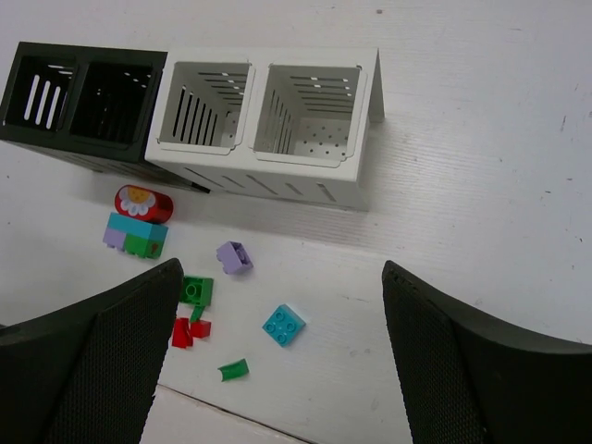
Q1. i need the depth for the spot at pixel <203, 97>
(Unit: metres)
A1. 0.37 metres

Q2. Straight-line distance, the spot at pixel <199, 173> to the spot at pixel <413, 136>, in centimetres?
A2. 23 centimetres

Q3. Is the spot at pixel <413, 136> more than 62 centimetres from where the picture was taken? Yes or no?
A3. No

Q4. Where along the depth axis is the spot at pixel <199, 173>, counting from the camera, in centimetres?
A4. 34 centimetres

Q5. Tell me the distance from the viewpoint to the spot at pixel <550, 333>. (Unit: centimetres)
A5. 33 centimetres

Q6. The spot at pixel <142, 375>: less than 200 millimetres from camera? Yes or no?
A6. Yes

